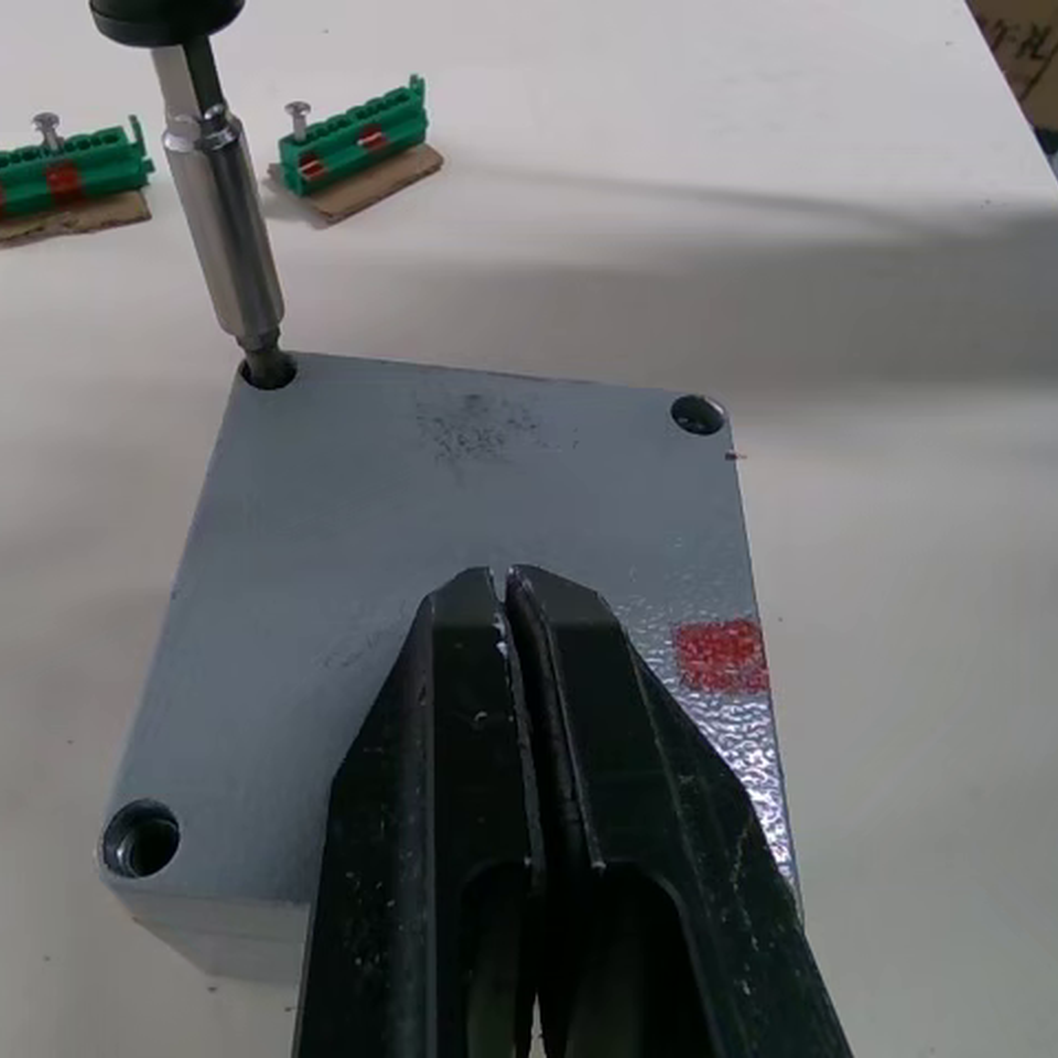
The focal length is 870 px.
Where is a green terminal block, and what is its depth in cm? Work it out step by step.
Location: (351, 142)
Opposite edges: (344, 113), (369, 165)
Apparent span = √((369 - 344)² + (165 - 113)²) = 58 px
True span ≈ 1.5 cm
Distance from the camera = focal length · true span / apparent span = 870 · 1.5 / 58 = 22.5 cm
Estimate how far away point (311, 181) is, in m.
0.235
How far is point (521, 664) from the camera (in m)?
0.090
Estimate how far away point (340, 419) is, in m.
0.120
